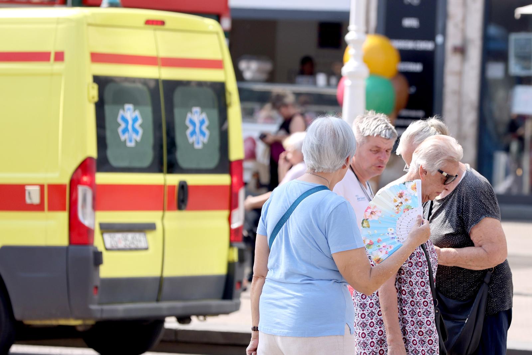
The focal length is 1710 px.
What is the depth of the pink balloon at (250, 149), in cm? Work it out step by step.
Endpoints: (250, 136), (250, 160)
Real size ≈ 34.5 cm
Apparent size = 160 - 136 = 24 px
Distance from the camera = focal length × real size / apparent size = 1710 × 34.5 / 24 = 2458.1 cm
